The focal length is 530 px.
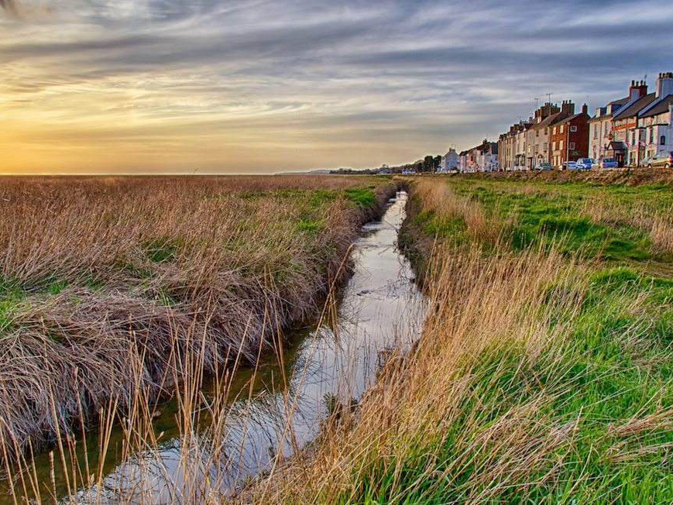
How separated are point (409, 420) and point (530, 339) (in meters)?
1.80

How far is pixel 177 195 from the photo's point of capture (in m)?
17.2

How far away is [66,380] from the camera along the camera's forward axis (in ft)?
16.7

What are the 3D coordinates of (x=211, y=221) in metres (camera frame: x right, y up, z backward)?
(-2.31, 0.58, -9.82)

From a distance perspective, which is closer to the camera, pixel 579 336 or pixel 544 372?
pixel 544 372

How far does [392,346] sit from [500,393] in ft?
8.79

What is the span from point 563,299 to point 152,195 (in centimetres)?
1267

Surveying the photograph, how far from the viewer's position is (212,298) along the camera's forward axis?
713 centimetres

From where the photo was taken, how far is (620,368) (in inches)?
178

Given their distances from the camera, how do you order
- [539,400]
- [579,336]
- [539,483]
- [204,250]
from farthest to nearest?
[204,250] > [579,336] > [539,400] > [539,483]

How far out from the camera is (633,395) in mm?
3916

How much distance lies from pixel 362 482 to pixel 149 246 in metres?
6.73

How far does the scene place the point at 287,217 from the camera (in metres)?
14.4

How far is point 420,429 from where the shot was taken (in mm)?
3234

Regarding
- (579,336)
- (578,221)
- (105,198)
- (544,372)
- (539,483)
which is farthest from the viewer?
(105,198)

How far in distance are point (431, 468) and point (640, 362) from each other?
290 cm

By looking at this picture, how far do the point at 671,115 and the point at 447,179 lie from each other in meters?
20.6

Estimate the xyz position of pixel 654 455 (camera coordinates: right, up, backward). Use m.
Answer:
(1.93, -1.23, -3.17)

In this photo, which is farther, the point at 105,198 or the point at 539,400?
the point at 105,198

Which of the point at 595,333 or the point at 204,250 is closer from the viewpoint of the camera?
the point at 595,333

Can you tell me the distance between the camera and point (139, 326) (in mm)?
6060

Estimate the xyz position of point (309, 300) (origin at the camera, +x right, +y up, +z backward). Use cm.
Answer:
(-47, -84, -930)

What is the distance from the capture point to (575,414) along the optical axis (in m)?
3.63
